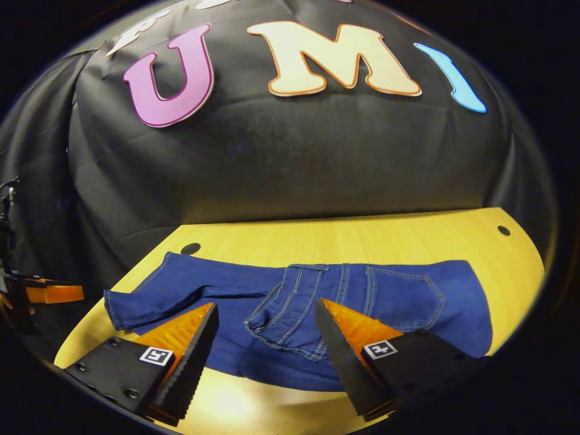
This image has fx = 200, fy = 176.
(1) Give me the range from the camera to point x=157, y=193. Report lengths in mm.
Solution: 495 mm.
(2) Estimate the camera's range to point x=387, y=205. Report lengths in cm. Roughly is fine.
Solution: 45 cm from the camera.
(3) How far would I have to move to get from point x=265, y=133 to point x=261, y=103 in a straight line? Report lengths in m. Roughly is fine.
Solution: About 0.08 m apart.
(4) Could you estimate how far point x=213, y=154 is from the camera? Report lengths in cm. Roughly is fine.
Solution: Point x=213, y=154 sits about 42 cm away.
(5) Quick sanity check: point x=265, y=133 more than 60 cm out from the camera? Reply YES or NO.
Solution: NO
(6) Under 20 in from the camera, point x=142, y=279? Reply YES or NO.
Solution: YES
